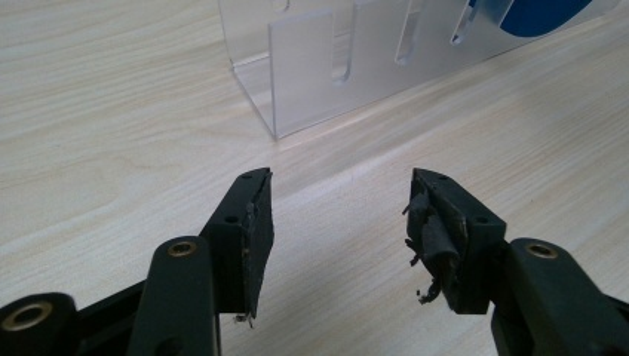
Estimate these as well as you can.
The surface at [63, 223] is how far from the camera? (Unit: cm)
Answer:
14.6 cm.
what is distance of the surface at [579, 77] to the camera
(Unit: cm)
Answer:
22.1 cm.
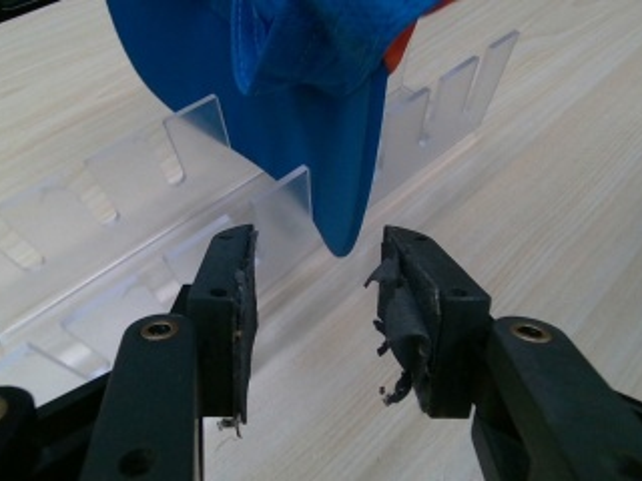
The blue brim @ [348, 151] is how far from the camera? (Unit: cm)
Answer:
16.6 cm.
what is distance of the surface at [484, 245] to the camera
(Unit: cm)
Answer:
24.4 cm.
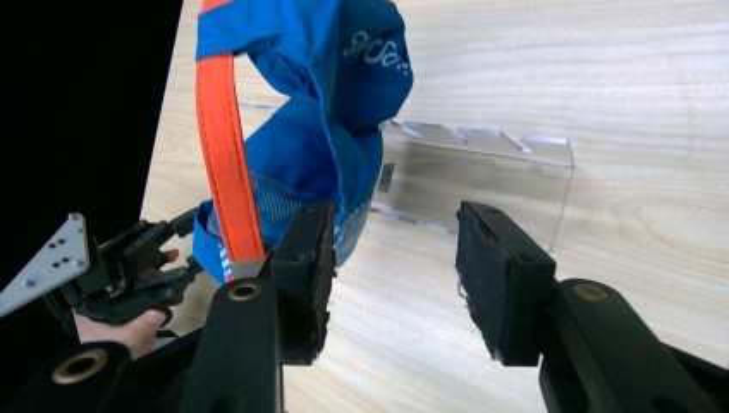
The orange strap @ [222, 164] is how far from the camera? (Unit: cm)
Answer:
13.9 cm.
what is distance of the surface at [501, 343] to the camera
(Unit: cm)
Answer:
7.8 cm.
